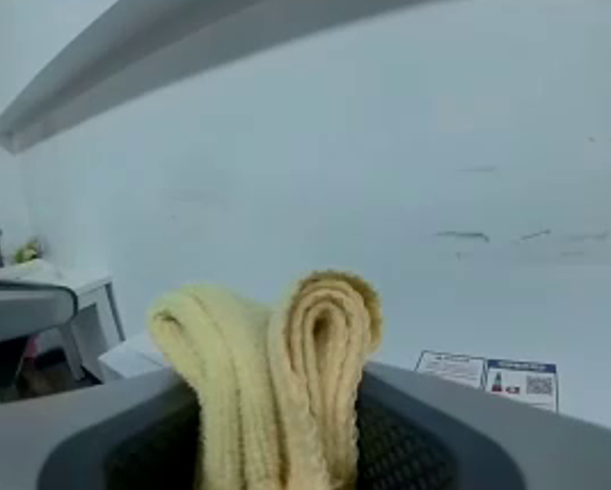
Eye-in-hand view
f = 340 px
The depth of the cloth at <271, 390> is 8.5 cm.
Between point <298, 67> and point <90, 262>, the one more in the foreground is point <298, 67>.
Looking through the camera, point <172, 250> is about 91.0 cm away.
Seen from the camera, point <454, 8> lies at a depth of 39.3 cm.
